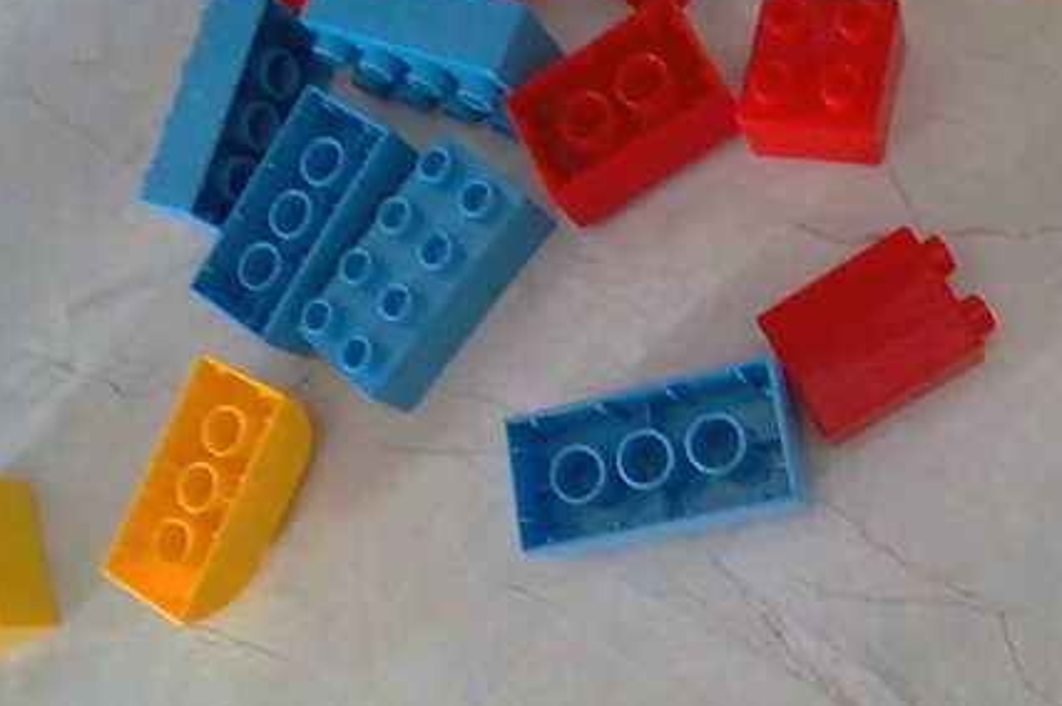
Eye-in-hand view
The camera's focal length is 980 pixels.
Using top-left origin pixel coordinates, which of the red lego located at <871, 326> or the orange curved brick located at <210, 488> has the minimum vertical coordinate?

the red lego

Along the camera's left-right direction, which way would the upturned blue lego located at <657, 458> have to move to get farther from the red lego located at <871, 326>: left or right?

left

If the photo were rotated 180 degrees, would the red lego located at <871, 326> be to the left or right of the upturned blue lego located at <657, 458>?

left

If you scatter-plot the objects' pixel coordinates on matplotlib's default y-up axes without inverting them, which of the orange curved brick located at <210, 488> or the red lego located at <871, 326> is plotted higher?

the orange curved brick

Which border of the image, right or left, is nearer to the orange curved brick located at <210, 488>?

left

